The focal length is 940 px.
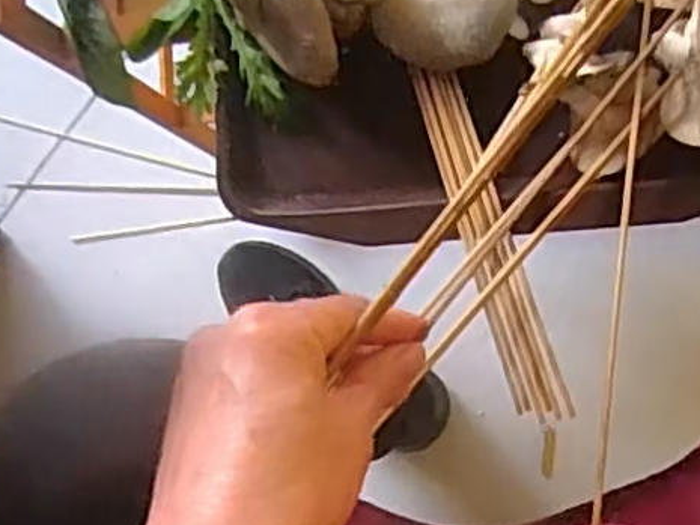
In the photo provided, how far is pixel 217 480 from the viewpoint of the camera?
0.304 m

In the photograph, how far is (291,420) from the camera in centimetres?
30.6

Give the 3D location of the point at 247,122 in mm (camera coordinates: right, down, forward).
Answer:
(-55, -79, 526)

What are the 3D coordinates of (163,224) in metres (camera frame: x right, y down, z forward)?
(-0.192, -0.043, 1.015)

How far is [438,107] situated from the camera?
1.605 ft

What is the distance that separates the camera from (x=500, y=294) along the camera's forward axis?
466mm

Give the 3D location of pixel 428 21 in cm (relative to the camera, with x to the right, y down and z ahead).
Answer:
(4.1, -12.6, 47.9)

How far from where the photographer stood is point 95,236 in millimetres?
1012

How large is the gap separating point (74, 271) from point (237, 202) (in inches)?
21.54

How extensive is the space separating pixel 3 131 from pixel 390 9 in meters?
0.657

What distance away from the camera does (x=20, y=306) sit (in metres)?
1.004

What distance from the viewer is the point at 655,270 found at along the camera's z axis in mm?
899

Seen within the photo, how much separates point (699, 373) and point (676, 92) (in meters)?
0.494

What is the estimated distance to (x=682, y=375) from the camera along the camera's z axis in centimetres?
89.1

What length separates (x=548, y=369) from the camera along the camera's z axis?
1.500 ft
